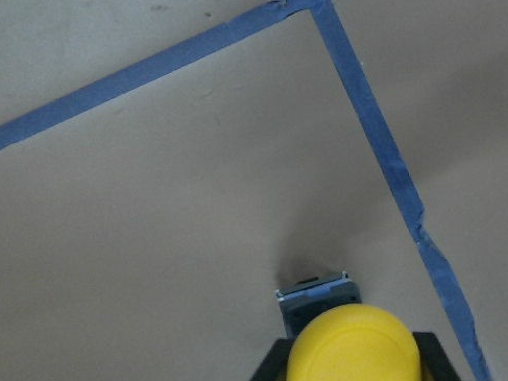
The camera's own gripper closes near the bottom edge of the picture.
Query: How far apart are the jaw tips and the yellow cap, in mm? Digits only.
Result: 20
